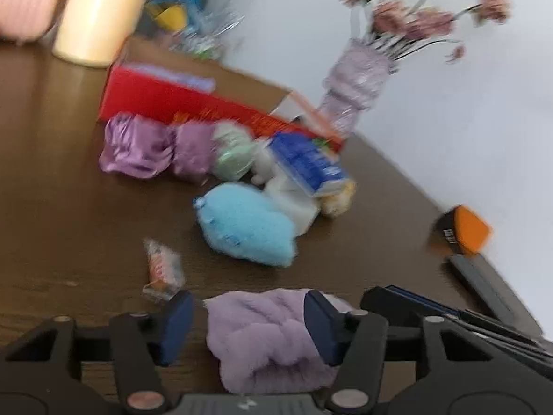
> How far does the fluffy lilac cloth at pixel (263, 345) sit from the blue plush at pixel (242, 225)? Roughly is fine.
12 cm
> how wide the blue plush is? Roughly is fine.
8 cm
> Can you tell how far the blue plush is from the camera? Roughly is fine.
27 cm
